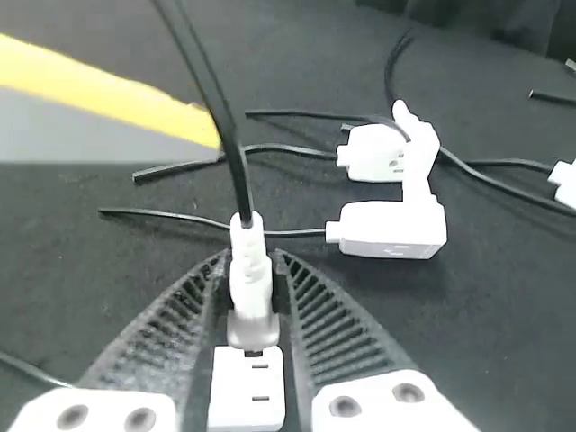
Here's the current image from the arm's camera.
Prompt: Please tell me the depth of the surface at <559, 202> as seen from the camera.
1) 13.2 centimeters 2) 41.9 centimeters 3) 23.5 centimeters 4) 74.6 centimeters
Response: 3

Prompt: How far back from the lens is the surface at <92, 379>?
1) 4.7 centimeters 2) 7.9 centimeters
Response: 2

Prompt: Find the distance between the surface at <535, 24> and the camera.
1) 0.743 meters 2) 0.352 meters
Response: 2

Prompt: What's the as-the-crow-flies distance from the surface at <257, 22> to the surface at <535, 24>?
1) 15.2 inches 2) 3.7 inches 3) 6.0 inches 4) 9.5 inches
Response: 4

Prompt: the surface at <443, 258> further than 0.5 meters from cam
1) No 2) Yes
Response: 1

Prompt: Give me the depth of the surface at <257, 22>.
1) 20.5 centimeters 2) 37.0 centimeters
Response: 2

